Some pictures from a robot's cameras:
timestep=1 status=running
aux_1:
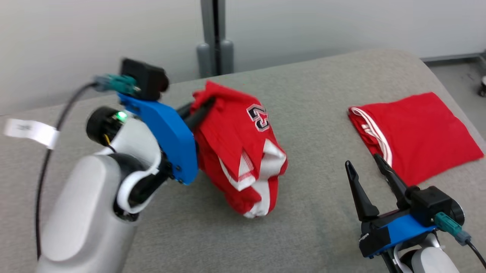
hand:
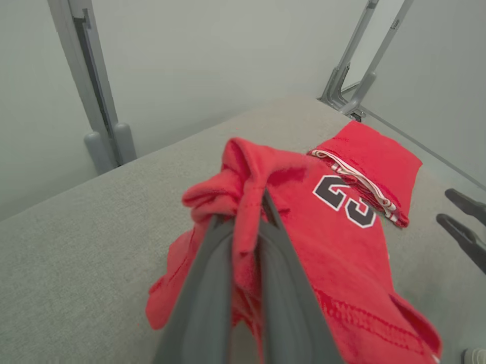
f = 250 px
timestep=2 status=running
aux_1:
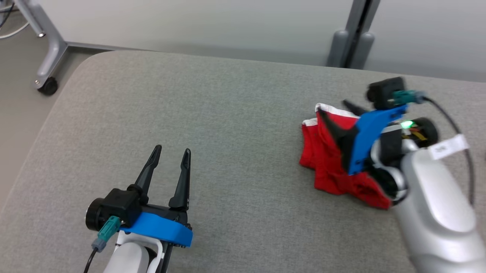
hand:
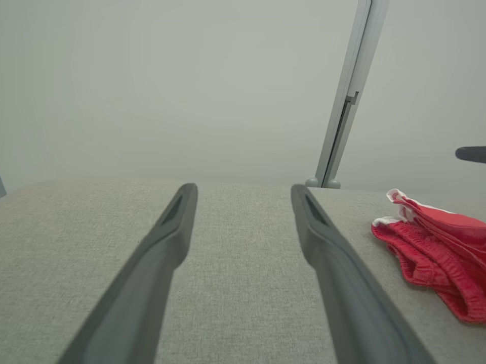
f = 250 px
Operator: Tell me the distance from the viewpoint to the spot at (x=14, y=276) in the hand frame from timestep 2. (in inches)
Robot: 9.3 inches.
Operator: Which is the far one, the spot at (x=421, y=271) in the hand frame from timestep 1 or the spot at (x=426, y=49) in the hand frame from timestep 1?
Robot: The spot at (x=426, y=49) in the hand frame from timestep 1.
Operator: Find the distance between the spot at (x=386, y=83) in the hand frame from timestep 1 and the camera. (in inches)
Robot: 42.5 inches.
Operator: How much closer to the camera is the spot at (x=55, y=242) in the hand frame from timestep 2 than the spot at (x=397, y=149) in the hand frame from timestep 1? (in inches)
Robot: 8.5 inches.
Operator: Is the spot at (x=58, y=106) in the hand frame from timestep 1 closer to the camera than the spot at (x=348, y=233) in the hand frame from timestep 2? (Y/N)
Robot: N.
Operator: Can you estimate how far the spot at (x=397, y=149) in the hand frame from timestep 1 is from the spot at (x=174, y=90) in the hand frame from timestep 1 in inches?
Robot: 22.1 inches.
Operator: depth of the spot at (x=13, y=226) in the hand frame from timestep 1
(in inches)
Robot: 12.5 inches.
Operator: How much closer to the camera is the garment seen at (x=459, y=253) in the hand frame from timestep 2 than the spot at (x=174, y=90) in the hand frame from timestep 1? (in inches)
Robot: 17.2 inches.
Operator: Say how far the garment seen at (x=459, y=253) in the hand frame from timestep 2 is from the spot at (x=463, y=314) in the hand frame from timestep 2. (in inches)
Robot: 2.2 inches.
